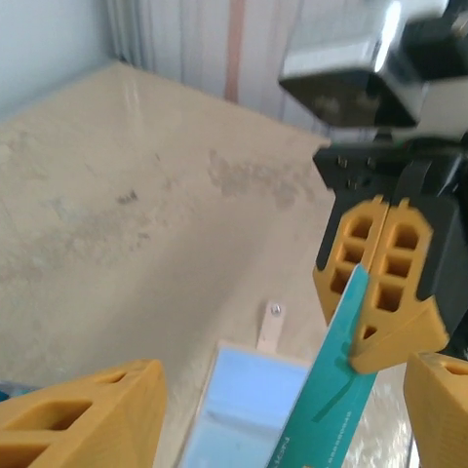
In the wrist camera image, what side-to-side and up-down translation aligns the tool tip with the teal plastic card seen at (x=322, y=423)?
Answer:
1.5 cm to the right and 5.1 cm down should do it.
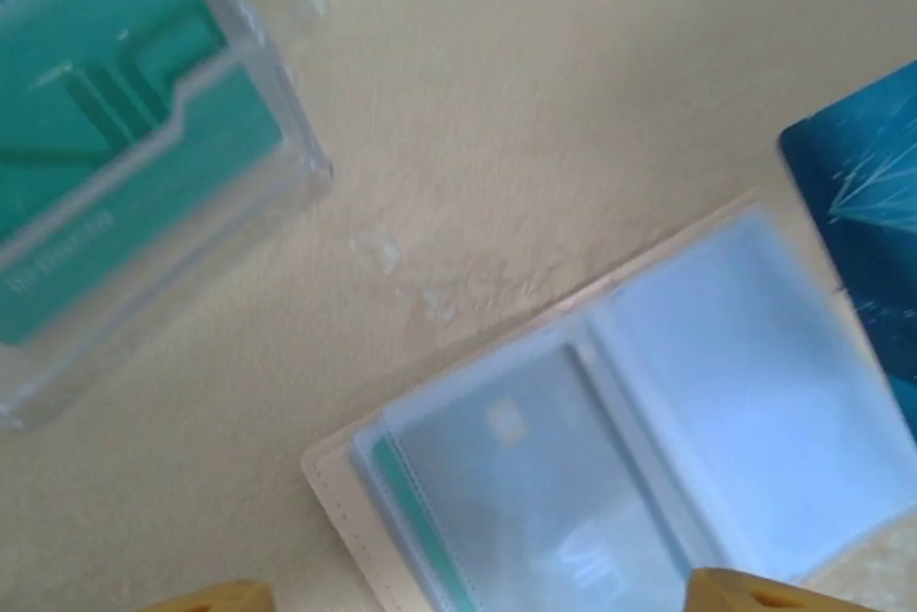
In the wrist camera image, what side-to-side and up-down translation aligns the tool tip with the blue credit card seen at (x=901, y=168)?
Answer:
7.5 cm to the right and 5.3 cm up should do it.
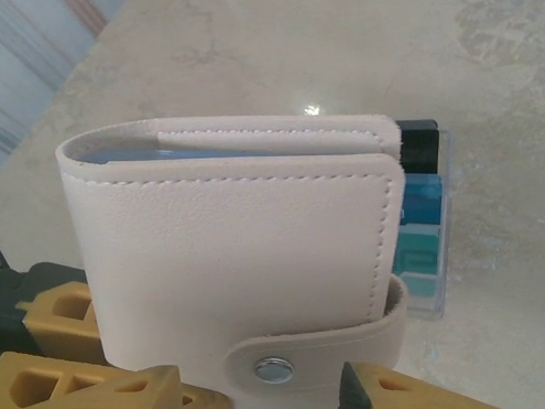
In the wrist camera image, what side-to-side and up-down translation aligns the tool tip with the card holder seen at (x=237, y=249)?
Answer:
0.6 cm to the left and 2.8 cm up should do it.
